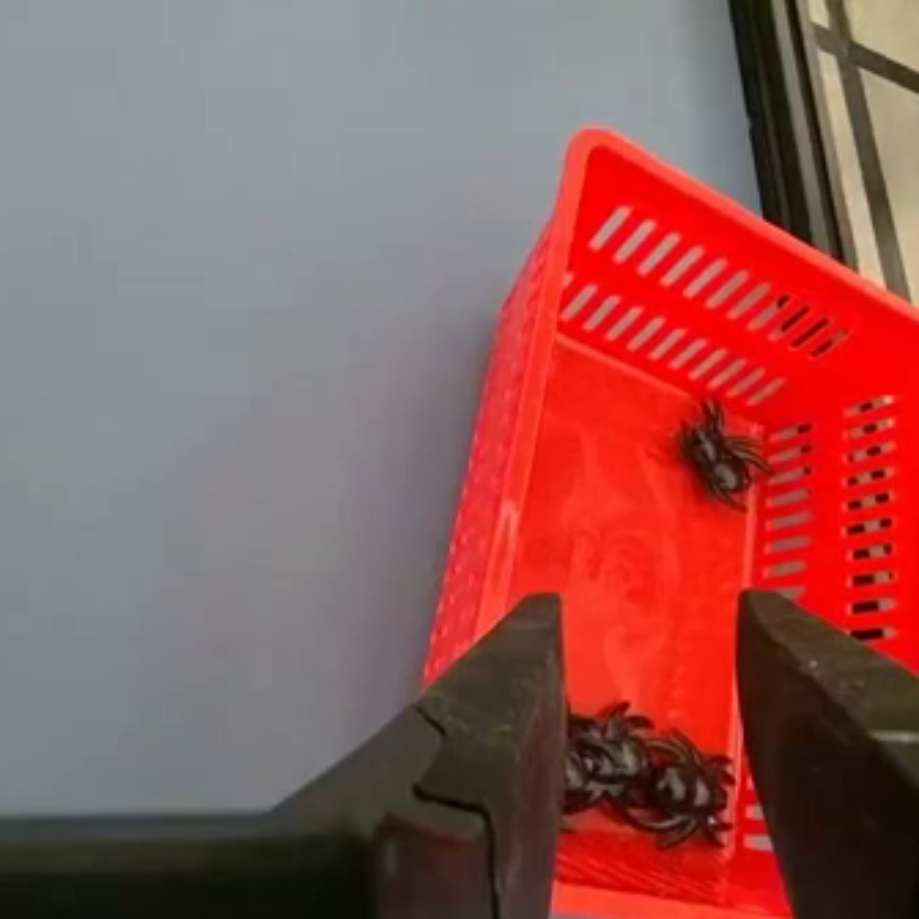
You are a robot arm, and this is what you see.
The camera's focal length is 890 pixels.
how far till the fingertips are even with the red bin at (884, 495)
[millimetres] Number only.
117
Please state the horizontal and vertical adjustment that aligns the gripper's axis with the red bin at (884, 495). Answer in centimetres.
right 7.3; down 2.5
